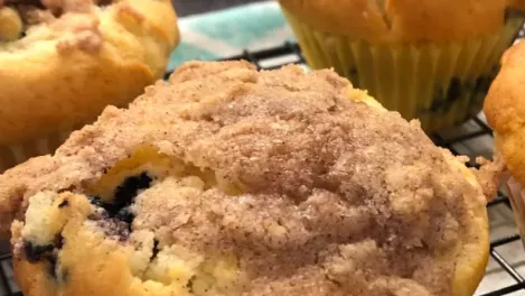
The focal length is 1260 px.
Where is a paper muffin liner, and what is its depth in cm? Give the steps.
Pixel: (414, 70)
Edges: (307, 58), (493, 79)
Size in the image = sqrt((493 - 307)**2 + (79 - 58)**2) = 187 px
Physical size ~ 5.9 cm
Depth = focal length * physical size / size in the image = 1260 * 5.9 / 187 = 39.8 cm
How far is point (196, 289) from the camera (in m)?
0.271
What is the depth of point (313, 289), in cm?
26.9
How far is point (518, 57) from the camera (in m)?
0.341
